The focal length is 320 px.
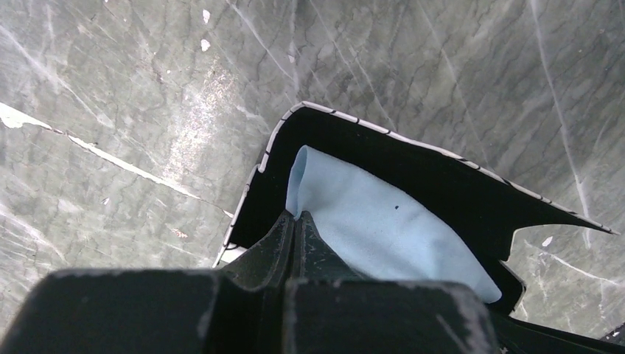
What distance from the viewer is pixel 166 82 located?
0.442 feet

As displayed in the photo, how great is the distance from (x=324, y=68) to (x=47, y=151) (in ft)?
0.434

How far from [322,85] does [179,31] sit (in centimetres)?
6.2

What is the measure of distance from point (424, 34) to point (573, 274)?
0.666 ft

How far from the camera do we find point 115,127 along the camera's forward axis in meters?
0.142

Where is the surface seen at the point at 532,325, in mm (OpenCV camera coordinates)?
(97, 64, 138)

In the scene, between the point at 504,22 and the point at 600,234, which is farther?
the point at 600,234

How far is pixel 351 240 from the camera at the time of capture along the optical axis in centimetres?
16.4

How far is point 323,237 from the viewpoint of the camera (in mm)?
161

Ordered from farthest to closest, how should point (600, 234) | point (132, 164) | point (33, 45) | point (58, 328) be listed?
point (600, 234)
point (132, 164)
point (33, 45)
point (58, 328)

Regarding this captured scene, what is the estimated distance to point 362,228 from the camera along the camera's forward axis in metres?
0.163

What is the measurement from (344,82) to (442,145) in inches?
2.41

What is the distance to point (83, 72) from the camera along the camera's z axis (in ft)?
0.427

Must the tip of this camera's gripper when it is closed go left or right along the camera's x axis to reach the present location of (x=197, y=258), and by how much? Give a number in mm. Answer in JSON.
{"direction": "left", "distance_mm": 60}

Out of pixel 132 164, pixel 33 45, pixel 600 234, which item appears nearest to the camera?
pixel 33 45

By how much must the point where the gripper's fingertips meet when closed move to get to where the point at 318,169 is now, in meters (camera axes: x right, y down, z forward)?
(0.009, -0.022, 0.002)

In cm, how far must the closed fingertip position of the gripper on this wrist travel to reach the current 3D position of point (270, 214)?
2.6

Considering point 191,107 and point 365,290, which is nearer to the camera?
point 365,290

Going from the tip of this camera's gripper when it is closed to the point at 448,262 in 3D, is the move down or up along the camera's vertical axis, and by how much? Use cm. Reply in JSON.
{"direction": "down", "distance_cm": 2.7}

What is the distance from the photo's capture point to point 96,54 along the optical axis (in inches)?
5.01

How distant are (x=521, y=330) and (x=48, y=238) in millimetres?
233

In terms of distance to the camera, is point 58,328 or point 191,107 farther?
point 191,107

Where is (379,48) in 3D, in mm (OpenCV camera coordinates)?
(29, -56, 136)

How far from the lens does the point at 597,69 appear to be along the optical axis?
0.488ft

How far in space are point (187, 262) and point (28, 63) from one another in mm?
118

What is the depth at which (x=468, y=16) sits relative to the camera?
133mm

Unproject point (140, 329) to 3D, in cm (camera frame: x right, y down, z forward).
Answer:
(-1.6, 1.4, 3.0)
